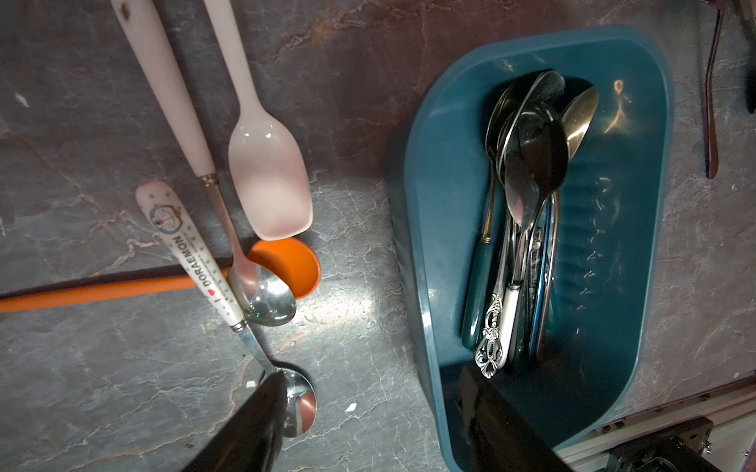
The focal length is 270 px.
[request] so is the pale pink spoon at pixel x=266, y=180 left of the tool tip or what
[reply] yes
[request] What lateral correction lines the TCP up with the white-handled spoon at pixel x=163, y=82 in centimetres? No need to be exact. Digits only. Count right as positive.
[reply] -10
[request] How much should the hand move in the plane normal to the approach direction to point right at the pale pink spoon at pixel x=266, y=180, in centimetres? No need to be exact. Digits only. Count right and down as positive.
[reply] [-6, -5]
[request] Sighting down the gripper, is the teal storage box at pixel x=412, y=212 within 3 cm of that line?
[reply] no
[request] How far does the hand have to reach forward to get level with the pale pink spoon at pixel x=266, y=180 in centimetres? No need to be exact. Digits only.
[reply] 8
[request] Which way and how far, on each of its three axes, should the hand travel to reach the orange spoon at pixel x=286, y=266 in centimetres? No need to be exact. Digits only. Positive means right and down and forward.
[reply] [-5, 0, 7]
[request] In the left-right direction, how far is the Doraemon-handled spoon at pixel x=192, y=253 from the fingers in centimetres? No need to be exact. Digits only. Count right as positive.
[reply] -9
